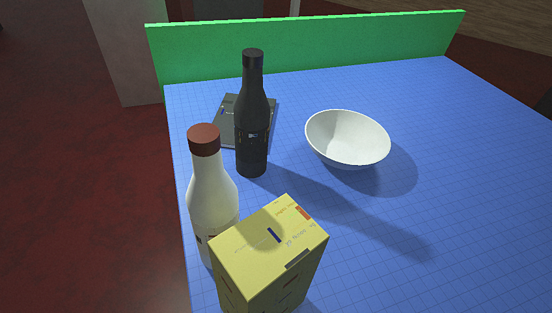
Tell me how far into the scene the bottle at pixel x=251, y=117 sits, measured from the camera. (in cm) Reply in plain English.

Maybe 42.6 centimeters.

Could you estimate how far the bowl at pixel x=347, y=139 is from the camera? (in cm) Reply in plain English.

It's roughly 61.8 centimeters from the lens.

Can you tell how far the box at pixel x=267, y=259 is from the camera? (in cm) Reply in plain English.

The camera is 23.3 centimeters from the box at pixel x=267, y=259.

Do you think the point at x=277, y=259 or the point at x=366, y=124 is closer to the camera? Reply in plain English.

The point at x=277, y=259 is in front.

